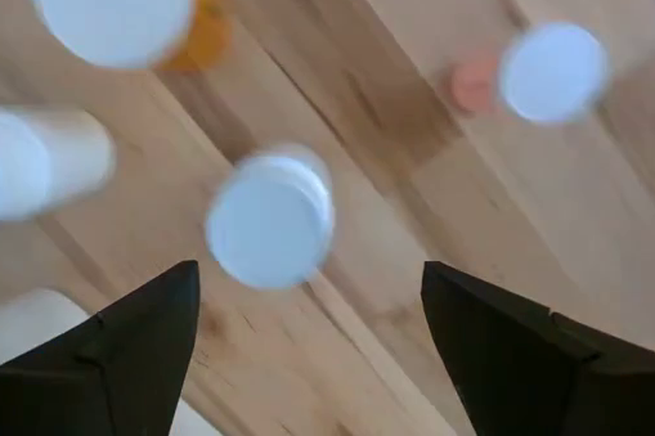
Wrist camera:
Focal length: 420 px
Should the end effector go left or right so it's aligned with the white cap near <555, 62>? right
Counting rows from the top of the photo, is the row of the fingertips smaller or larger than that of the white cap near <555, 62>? larger
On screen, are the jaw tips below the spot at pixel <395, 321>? no
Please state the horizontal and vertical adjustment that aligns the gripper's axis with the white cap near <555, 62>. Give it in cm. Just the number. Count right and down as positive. [6.5, -5.3]
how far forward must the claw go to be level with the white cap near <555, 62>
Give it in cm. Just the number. 2.3
